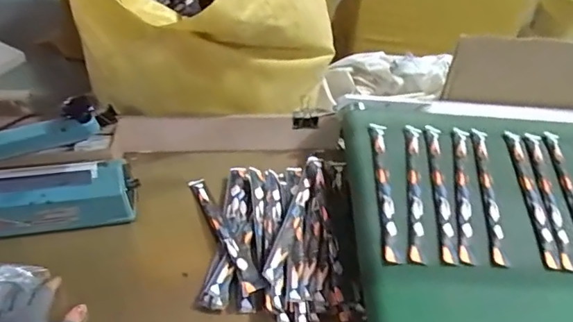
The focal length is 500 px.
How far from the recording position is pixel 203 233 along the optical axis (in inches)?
29.74

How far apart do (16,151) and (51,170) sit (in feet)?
0.176

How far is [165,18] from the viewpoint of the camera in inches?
24.94

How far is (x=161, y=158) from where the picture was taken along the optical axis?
2.714 ft

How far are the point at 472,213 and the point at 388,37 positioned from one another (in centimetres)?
75.1

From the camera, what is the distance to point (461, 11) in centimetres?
122.0

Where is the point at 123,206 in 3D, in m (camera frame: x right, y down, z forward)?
(-0.227, 0.064, 0.698)

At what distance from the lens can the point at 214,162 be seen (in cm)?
83.7

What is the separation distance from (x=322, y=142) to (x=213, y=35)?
27.2 centimetres

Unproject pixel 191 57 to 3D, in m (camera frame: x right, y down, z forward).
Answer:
(-0.135, -0.147, 0.711)

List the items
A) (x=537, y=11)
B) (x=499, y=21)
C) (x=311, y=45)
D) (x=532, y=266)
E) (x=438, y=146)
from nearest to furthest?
1. (x=532, y=266)
2. (x=438, y=146)
3. (x=311, y=45)
4. (x=499, y=21)
5. (x=537, y=11)

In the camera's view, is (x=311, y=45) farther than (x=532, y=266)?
Yes

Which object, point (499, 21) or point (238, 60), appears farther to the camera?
point (499, 21)

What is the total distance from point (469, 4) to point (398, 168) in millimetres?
716

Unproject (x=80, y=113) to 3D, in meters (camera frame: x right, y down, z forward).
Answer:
(-0.252, -0.058, 0.612)

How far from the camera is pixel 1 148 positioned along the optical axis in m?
0.631

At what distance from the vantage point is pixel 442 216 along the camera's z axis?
62.1cm

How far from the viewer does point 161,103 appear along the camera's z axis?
2.595 ft

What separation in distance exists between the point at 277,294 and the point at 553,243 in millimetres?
346

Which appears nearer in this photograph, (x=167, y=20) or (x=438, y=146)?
(x=167, y=20)

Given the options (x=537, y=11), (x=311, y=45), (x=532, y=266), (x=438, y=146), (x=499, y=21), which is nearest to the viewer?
(x=532, y=266)

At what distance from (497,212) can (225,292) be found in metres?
0.361

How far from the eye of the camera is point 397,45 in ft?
4.243
